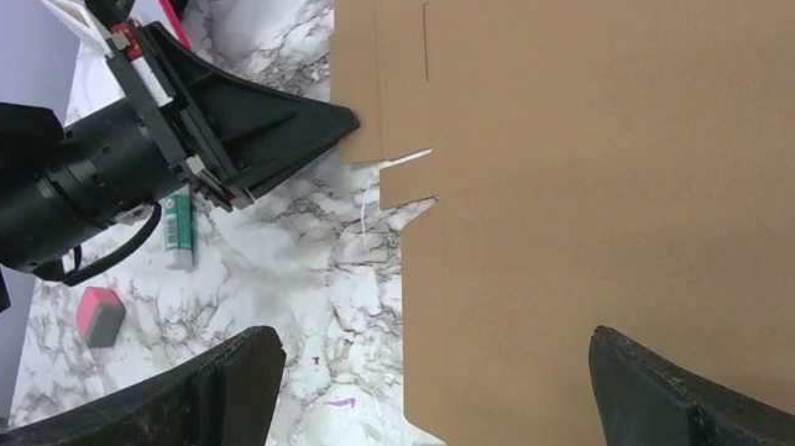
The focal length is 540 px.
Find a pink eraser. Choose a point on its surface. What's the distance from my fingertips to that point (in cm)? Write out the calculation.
Where the fingertips would meet: pixel (433, 338), depth ≈ 14.9 cm
Pink eraser: pixel (100, 309), depth ≈ 48.2 cm
Ahead = object depth - fingertip depth = 48.2 - 14.9 = 33.3 cm
Right of the fingertips ≈ -31.4 cm
Down from the fingertips ≈ 1.7 cm
Straight-line distance = sqrt(ahead^2 + right^2 + down^2) = sqrt(33.3^2 + (-31.4)^2 + 1.7^2) = 45.8 cm
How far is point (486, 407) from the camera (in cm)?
26.4
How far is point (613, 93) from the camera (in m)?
0.24
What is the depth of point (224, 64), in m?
0.44
